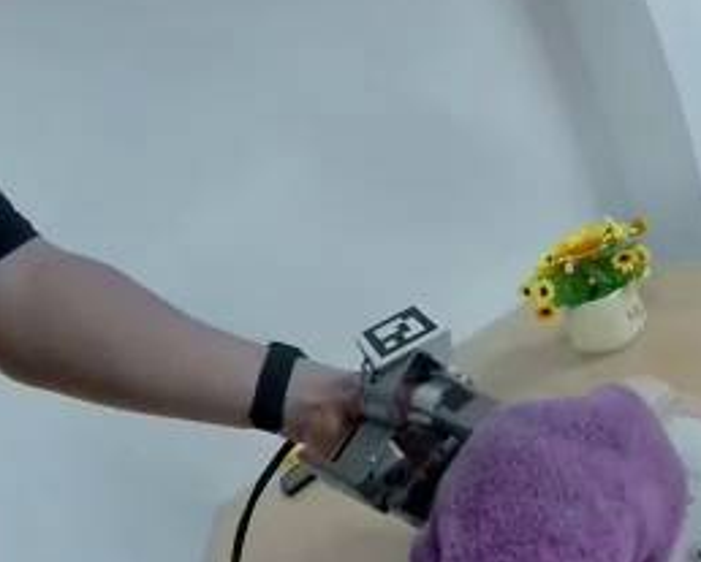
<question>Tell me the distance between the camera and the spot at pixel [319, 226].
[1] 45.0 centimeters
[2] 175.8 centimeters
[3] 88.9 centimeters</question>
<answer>[3]</answer>
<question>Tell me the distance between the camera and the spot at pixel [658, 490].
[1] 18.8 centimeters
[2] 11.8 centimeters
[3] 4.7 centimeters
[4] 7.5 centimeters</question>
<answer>[4]</answer>
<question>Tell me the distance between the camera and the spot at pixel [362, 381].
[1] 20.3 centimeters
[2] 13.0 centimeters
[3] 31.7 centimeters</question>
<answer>[3]</answer>
